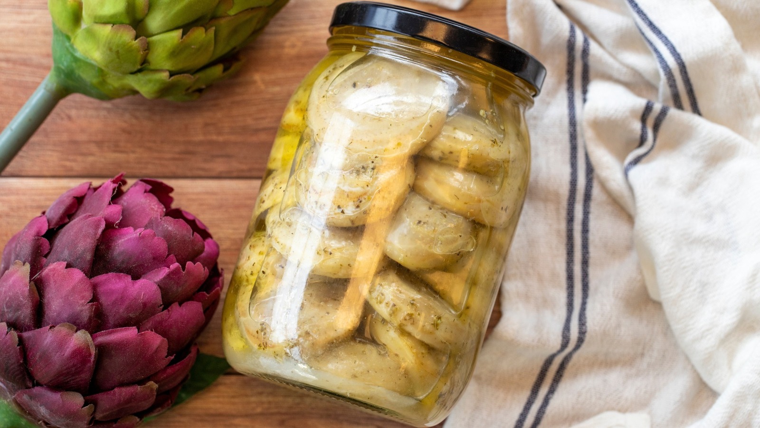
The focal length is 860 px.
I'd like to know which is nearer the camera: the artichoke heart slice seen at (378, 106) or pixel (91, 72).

That would be the artichoke heart slice seen at (378, 106).

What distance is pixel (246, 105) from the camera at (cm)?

About 43.7 cm.

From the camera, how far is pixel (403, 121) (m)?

It's roughly 0.340 m from the lens.

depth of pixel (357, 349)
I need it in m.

Its depth is about 0.341 m.

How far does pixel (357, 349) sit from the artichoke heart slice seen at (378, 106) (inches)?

About 3.8 in, straight-line.

